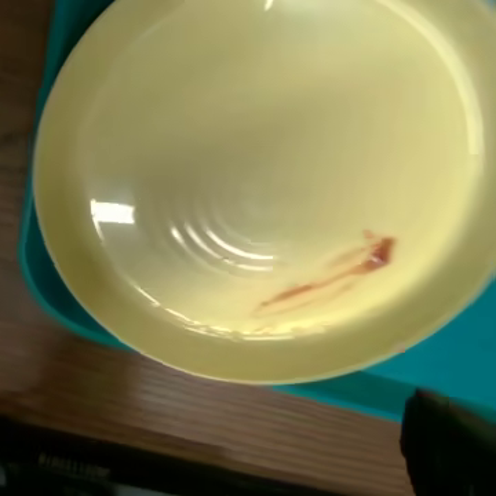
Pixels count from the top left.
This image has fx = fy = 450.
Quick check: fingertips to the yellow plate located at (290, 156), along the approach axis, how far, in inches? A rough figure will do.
Only counting the approach direction, the yellow plate located at (290, 156) is forward of the fingertip plane by 4 inches.

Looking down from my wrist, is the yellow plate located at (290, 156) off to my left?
no

